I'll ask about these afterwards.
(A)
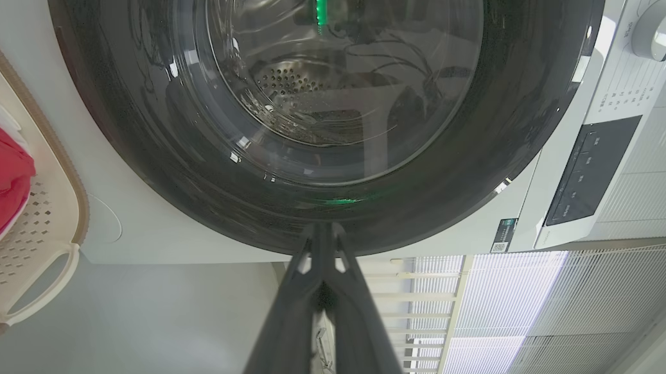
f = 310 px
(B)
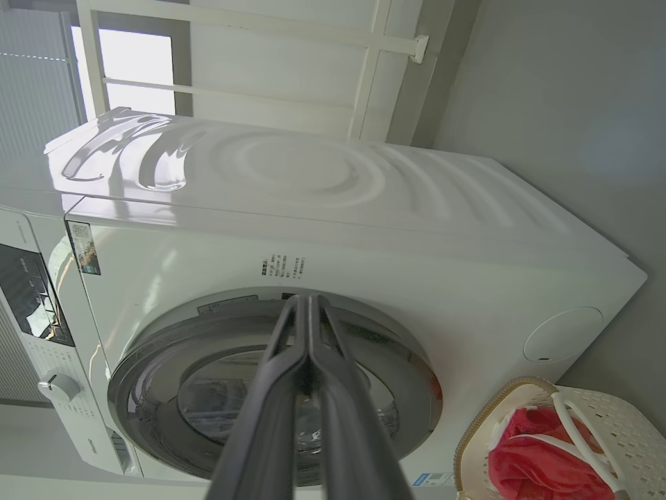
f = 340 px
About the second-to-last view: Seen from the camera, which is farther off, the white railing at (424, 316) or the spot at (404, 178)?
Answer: It's the white railing at (424, 316).
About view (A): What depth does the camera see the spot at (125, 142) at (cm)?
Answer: That's 33.7 cm.
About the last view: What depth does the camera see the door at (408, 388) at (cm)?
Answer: Somewhere near 43.7 cm.
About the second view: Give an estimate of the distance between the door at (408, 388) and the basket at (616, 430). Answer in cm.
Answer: Around 23.1 cm.
